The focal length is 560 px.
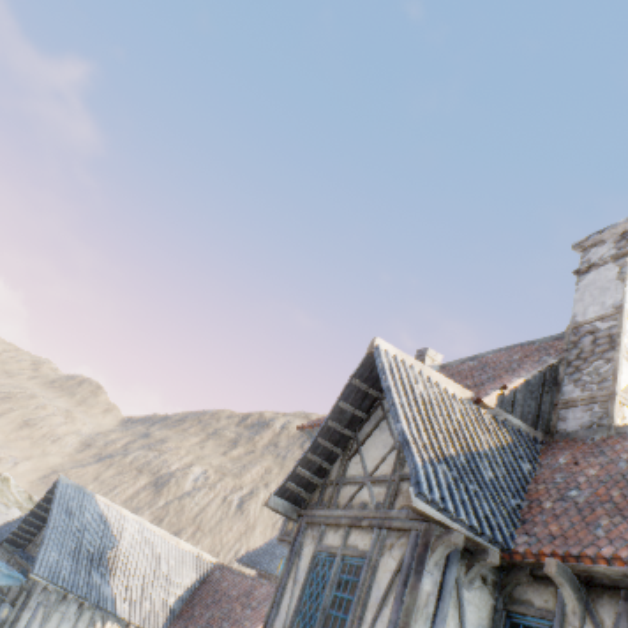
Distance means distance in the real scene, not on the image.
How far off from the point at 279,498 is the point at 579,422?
567 centimetres

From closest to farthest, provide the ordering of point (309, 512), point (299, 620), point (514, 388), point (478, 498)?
point (478, 498)
point (299, 620)
point (309, 512)
point (514, 388)

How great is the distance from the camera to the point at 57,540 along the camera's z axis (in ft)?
61.7

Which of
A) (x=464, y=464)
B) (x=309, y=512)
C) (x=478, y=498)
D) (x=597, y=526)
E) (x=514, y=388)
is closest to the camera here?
(x=597, y=526)

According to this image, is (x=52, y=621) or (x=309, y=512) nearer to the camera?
(x=309, y=512)

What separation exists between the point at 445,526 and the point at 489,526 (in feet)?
1.94

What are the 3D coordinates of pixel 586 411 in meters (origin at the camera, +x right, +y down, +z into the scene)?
(4.76, 1.71, 11.17)

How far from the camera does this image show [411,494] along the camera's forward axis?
740cm

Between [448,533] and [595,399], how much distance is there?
500cm

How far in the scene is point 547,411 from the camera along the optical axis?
12261 millimetres

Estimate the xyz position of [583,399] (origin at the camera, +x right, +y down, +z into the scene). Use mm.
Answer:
(4778, 1514, 11339)

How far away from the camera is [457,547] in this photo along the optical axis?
7.76 meters

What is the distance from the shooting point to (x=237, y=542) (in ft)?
261

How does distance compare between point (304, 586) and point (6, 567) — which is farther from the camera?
point (6, 567)

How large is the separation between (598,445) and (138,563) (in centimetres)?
1714

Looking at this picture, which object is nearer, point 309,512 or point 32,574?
point 309,512

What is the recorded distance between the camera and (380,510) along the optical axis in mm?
8964

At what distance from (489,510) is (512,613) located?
116 centimetres

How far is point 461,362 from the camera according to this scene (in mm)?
16320

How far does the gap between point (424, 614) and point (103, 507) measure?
17.2 m

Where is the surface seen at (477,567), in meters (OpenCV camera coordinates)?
(1.94, 3.13, 7.69)

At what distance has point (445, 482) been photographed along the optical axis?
7.92m

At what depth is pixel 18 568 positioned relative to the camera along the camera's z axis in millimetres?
19854
